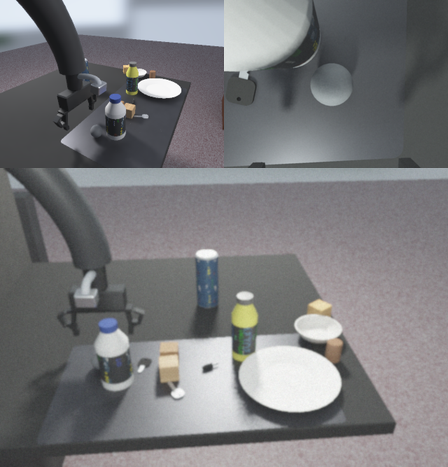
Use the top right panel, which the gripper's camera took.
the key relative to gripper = 8.3 cm left, 5.3 cm up and 3.6 cm forward
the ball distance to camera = 11.5 cm
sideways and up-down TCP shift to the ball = 0.0 cm left and 6.2 cm up
